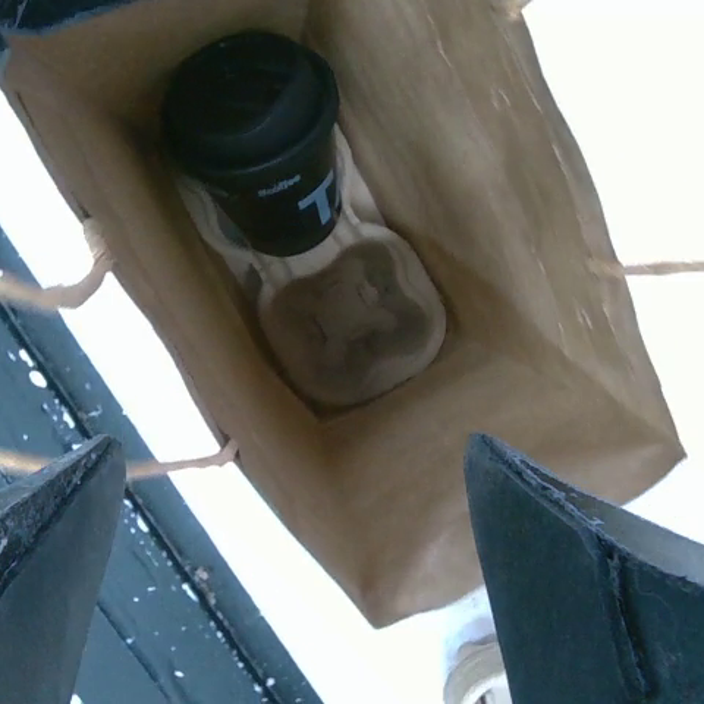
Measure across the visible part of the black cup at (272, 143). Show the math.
Physical size ≈ 7.7 cm
Edge pixels: (166, 145), (333, 142)
Size in the image = √((333 - 166)² + (145 - 142)²) = 167 px
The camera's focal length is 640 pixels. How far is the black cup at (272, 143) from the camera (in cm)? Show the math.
Distance from the camera = focal length × physical size / size in the image = 640 × 7.7 / 167 = 29.5 cm
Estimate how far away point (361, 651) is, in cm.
48.8
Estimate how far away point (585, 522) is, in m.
0.091
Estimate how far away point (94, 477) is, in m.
0.126
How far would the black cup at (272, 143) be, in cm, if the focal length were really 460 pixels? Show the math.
Distance from the camera = focal length × physical size / size in the image = 460 × 7.7 / 167 = 21.2 cm
